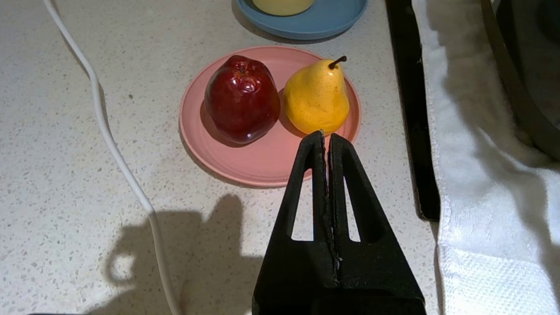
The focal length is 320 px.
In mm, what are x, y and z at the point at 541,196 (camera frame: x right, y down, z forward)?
(263, 39, 312)

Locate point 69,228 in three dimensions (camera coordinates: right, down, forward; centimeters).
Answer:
(-19.2, 6.5, 29.9)

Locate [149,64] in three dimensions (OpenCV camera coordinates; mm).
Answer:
(-166, -119, 417)

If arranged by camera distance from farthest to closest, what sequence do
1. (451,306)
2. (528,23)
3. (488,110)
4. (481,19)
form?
(481,19) → (488,110) → (528,23) → (451,306)

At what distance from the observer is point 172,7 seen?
0.483m

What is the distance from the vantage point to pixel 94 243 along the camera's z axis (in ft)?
0.959

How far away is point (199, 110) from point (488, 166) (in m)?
0.324

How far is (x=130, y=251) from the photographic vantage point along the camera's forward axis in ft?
0.951

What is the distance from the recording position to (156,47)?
435 mm

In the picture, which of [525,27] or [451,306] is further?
[525,27]

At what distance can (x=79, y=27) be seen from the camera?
0.447 metres

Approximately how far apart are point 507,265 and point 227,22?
1.483ft

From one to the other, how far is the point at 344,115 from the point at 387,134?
0.241ft

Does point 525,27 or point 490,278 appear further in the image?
point 525,27

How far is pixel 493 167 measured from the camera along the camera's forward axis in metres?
0.343

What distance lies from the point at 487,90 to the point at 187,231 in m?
0.400

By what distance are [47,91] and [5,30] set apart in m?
0.140

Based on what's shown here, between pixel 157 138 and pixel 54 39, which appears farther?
pixel 54 39

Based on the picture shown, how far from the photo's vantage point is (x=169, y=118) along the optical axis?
1.217 ft

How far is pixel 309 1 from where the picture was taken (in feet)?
1.543

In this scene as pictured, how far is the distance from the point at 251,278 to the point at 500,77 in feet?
1.323

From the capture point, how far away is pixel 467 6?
49.2 centimetres

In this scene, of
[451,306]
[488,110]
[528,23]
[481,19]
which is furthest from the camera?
[481,19]
